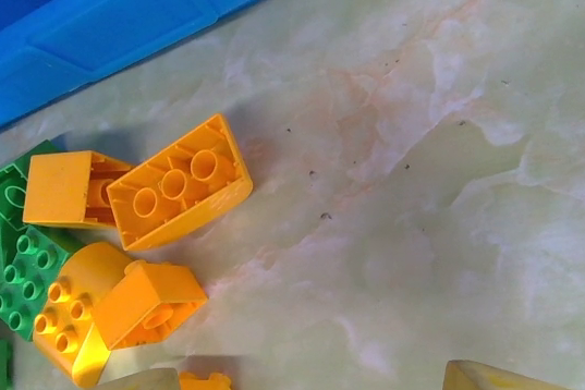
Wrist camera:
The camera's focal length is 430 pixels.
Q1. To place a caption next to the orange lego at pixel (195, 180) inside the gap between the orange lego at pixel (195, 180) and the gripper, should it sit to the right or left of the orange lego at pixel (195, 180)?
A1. Right

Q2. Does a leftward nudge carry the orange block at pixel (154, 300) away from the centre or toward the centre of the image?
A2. Away from the centre

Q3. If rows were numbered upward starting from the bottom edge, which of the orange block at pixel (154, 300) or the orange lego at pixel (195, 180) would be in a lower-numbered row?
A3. The orange block

